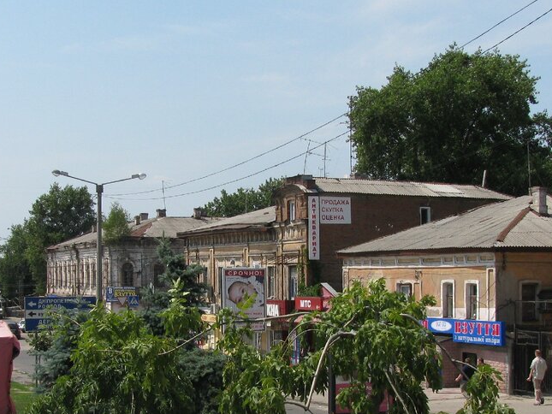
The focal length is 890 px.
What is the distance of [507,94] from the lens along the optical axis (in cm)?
6201

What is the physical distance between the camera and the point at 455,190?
49254 mm

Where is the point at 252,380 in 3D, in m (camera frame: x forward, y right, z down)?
(7.09, -0.18, 1.39)

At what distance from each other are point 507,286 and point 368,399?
27.7 metres

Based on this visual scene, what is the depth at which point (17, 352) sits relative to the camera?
21.0 metres

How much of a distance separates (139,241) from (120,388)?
60.3 metres

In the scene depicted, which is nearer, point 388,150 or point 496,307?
point 496,307

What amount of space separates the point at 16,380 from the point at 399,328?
123 feet

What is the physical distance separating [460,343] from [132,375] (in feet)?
88.2

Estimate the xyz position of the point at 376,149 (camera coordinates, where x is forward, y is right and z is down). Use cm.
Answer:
(6460, 708, -403)

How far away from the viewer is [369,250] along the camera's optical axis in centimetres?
3948

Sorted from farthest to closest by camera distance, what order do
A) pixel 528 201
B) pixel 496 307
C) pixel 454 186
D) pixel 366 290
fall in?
pixel 454 186, pixel 528 201, pixel 496 307, pixel 366 290

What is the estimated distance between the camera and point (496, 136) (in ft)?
208

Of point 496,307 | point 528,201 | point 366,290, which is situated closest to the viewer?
point 366,290

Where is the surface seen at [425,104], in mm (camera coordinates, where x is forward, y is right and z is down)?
(61686, 9952, -6780)

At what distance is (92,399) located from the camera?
11.0 meters

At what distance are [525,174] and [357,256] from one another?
84.6 feet

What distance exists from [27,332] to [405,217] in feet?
69.9

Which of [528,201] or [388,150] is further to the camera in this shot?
[388,150]

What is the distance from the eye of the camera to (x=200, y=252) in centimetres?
5515

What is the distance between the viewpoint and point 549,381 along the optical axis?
3316 centimetres

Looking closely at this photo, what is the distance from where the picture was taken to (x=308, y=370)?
692 cm

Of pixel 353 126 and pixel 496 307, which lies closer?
pixel 496 307
